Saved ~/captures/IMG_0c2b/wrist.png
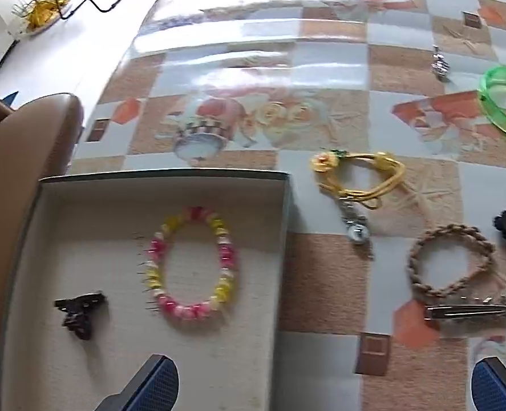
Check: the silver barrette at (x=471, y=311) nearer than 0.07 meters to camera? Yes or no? no
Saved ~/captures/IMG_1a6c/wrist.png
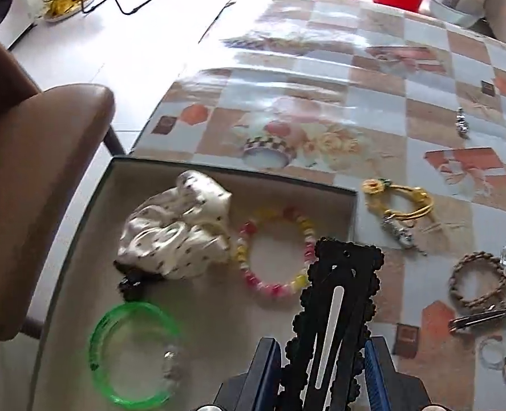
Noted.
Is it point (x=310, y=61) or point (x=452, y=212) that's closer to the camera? Point (x=452, y=212), I think.
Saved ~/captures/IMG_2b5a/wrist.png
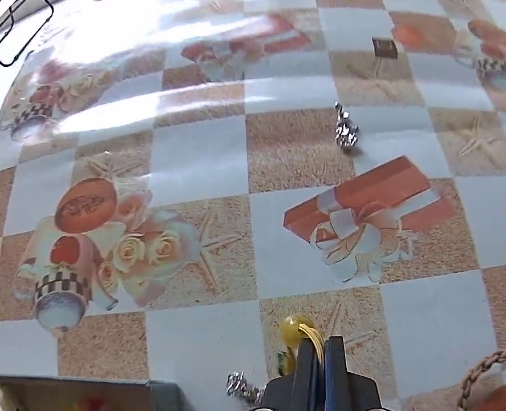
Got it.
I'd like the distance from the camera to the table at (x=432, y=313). Estimated at 0.171 meters.
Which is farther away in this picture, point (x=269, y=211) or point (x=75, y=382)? Point (x=269, y=211) is further.
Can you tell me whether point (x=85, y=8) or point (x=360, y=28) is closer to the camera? Point (x=360, y=28), it seems.
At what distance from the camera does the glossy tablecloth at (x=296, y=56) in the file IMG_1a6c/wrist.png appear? I'd say 0.408 meters.
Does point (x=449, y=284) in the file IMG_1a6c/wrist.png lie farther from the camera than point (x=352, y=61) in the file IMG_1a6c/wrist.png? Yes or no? no
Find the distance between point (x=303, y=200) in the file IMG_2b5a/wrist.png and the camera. Roughly 0.210 meters.
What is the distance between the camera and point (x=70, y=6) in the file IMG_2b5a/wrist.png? That's 1.535 meters.
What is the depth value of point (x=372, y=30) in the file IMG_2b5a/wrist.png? About 0.276 meters.
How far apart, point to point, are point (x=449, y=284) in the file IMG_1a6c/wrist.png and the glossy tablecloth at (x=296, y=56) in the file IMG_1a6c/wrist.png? That's roughly 0.316 meters.
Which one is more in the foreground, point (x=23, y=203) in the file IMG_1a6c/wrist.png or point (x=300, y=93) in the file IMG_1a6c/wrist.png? Point (x=300, y=93) in the file IMG_1a6c/wrist.png is the nearer one.
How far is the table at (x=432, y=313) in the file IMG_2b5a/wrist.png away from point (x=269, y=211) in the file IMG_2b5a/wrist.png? I'd say 0.112 meters.
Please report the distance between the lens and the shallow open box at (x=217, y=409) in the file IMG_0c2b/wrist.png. I'd say 0.188 meters.
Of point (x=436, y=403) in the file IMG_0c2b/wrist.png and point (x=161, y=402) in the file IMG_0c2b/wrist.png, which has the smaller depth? Point (x=161, y=402) in the file IMG_0c2b/wrist.png is nearer the lens.
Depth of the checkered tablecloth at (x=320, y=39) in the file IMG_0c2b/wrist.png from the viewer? It's roughly 0.310 meters from the lens.
